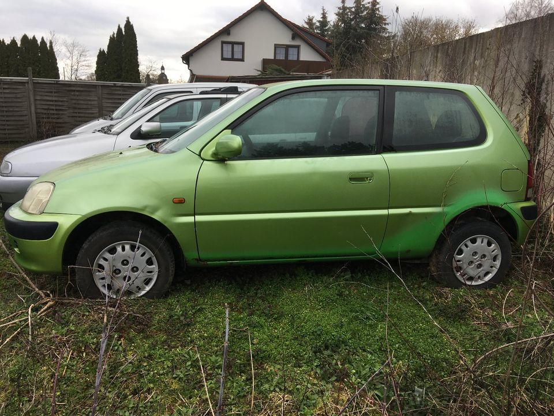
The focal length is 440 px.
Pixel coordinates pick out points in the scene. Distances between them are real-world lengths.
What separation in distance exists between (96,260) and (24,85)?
12505 mm

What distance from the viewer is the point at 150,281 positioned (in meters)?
3.38

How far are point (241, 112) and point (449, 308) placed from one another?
86.5 inches

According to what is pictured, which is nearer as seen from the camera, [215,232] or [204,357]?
[204,357]

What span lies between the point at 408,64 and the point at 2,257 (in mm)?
6791

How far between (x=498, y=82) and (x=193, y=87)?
16.3ft

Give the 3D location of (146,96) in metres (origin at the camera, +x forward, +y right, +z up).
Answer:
(8.30, -2.46, 2.11)

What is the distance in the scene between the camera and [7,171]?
199 inches

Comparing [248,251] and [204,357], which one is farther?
[248,251]

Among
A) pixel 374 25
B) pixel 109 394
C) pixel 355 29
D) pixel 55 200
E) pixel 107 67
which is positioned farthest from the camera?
pixel 107 67

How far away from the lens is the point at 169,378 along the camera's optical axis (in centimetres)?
255

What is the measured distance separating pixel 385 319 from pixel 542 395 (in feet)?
4.28

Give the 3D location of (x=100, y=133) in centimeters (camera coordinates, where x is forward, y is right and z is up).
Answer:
(629, -253, 107)

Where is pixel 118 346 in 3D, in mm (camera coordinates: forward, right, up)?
(2809, -1018, -889)

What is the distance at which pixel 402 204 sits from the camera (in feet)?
11.5

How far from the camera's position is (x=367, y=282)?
3.81m

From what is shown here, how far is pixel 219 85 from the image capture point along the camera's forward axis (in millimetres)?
7891

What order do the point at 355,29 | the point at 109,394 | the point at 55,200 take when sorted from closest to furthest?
1. the point at 109,394
2. the point at 55,200
3. the point at 355,29

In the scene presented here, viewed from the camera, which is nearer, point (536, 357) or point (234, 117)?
point (536, 357)

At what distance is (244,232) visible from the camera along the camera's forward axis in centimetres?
338

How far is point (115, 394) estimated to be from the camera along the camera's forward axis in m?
2.21

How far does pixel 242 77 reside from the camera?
54.2ft

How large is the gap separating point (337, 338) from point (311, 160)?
1328mm
